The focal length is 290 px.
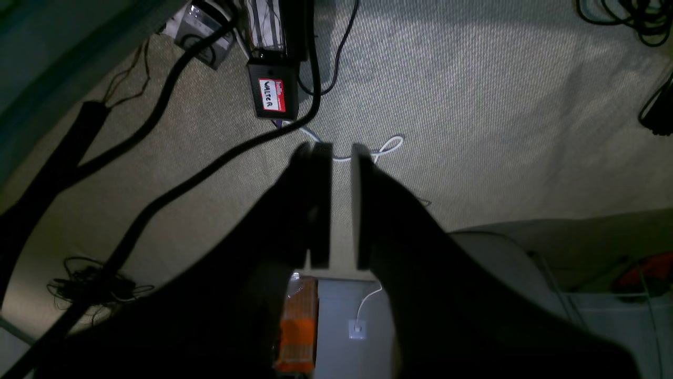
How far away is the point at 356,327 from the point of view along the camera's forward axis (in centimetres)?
133.6

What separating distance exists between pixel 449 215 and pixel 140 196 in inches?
41.84

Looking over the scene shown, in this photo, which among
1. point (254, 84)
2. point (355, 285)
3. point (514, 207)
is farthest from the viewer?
point (355, 285)

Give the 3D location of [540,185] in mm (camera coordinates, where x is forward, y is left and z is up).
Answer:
(915, -649, 14)

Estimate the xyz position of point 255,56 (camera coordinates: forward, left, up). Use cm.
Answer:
(55.7, 15.8, 25.9)

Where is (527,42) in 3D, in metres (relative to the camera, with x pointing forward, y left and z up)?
(0.589, -0.392, 0.304)

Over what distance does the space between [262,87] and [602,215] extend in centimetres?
124.5

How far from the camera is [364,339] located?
131.4 cm

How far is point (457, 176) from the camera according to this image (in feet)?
2.896

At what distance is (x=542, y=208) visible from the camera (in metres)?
1.005

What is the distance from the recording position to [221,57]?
0.599m

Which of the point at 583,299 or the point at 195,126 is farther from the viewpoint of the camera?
the point at 583,299

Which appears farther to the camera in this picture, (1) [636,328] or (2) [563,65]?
(1) [636,328]

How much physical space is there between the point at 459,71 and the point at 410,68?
0.366 ft

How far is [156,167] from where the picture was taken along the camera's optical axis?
86.2 cm

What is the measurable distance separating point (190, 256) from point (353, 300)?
2.512ft

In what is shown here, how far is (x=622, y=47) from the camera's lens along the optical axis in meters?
0.597

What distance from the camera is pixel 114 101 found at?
703mm

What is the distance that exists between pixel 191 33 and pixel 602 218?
1409 mm

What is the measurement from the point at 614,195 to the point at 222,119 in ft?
4.125

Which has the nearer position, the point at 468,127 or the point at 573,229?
the point at 468,127

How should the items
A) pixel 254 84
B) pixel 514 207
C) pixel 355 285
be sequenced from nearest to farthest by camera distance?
1. pixel 254 84
2. pixel 514 207
3. pixel 355 285

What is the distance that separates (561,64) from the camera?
62.4 centimetres
